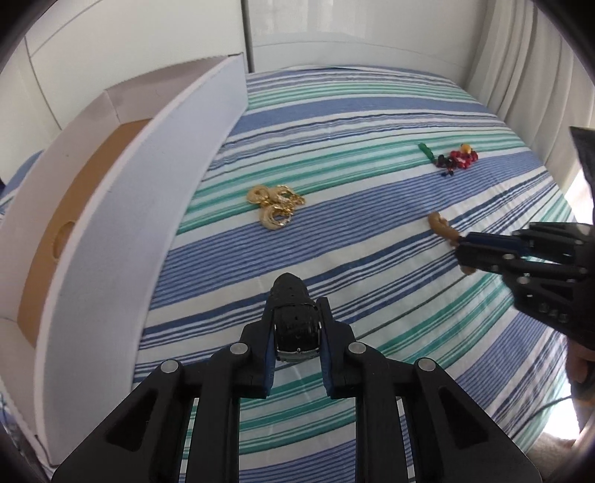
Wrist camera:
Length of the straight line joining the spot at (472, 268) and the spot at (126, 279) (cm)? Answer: about 28.2 cm
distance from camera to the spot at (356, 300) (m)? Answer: about 0.173 m
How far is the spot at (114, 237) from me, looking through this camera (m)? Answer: about 0.122 m
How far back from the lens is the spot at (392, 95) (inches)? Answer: about 14.0 in
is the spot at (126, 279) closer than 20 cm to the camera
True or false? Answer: true
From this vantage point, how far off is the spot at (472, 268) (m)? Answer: about 0.155 m
